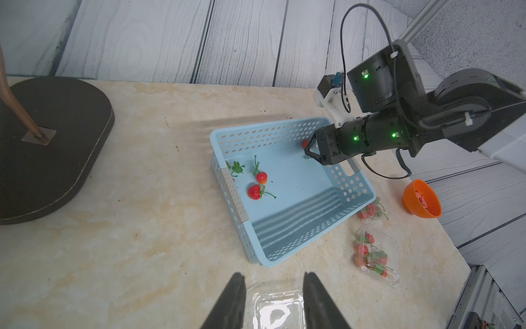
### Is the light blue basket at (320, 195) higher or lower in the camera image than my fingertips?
The light blue basket at (320, 195) is higher in the camera image.

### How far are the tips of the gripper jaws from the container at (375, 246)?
The container at (375, 246) is located 42.7 cm from the end effector's fingertips.

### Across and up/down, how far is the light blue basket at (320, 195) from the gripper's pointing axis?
To line the gripper up with the light blue basket at (320, 195) in its own frame, it should move 12.4 cm right and 15.2 cm down.

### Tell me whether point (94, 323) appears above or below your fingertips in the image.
In the image, point (94, 323) is below the fingertips.

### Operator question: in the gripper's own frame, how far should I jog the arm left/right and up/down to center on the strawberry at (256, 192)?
In the tool frame, pointing the fingers straight at the strawberry at (256, 192) calls for a shift of 1.8 cm left and 10.2 cm down.

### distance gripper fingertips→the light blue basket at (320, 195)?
Measured at the fingertips, my distance to the light blue basket is 35.0 cm.

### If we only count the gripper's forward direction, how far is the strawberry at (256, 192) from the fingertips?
The forward offset of the strawberry at (256, 192) from the gripper's fingertips along the gripper's axis is 22.6 cm.

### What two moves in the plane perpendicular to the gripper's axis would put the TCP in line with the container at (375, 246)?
The in-plane displacement from the gripper axis to the container at (375, 246) amounts to 25.0 cm right and 24.8 cm down.

